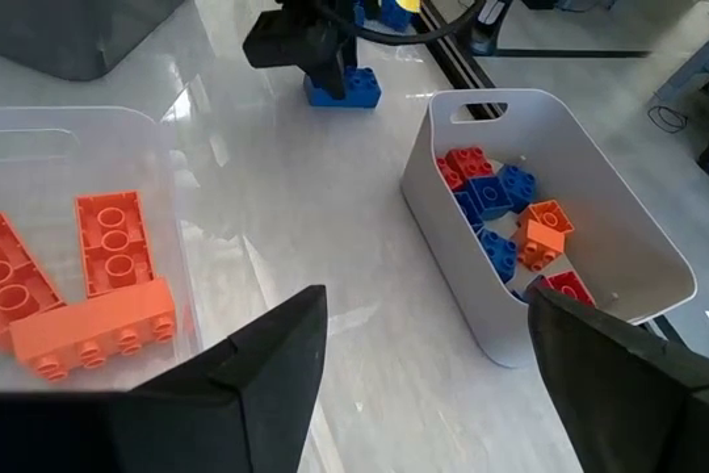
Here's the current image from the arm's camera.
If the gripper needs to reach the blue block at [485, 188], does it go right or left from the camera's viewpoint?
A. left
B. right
B.

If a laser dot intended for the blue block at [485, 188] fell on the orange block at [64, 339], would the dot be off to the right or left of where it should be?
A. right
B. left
B.

